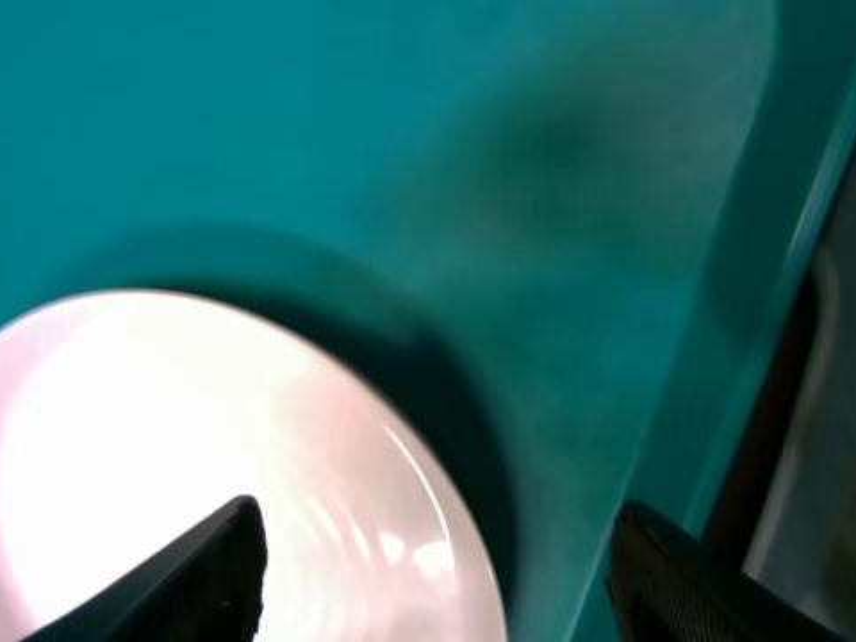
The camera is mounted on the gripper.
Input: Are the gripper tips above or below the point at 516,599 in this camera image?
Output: above
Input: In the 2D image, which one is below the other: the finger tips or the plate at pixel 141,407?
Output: the finger tips
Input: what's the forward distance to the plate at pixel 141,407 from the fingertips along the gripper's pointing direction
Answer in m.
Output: about 0.072 m
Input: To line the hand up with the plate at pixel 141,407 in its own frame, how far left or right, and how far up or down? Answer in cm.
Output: left 8.7 cm, then down 2.4 cm
